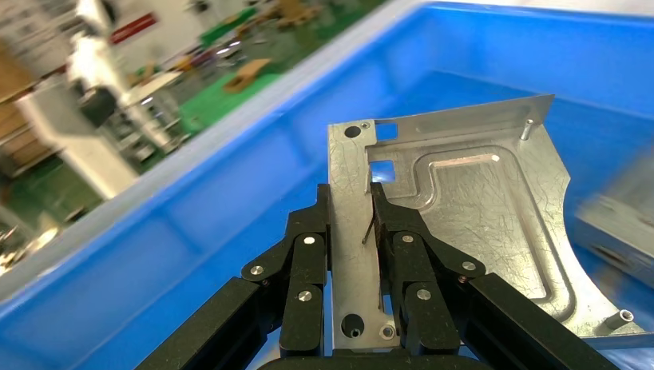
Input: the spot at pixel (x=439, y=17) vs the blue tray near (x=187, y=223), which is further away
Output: the spot at pixel (x=439, y=17)
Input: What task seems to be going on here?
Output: Picking a metal part from a bin
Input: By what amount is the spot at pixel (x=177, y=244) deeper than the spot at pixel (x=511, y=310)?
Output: 6.3 inches
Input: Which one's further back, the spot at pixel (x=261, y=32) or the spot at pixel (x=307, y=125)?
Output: the spot at pixel (x=261, y=32)
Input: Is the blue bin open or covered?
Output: The blue bin is open at the top.
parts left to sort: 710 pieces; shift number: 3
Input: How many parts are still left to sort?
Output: There are 710 pieces left to sort.
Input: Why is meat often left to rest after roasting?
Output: Resting helps the meat hold on to its juices when it is cut.
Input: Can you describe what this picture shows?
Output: A black two-fingered gripper is at a bent sheet metal part over a blue plastic bin, with a blurry work area with green surfaces in the background.
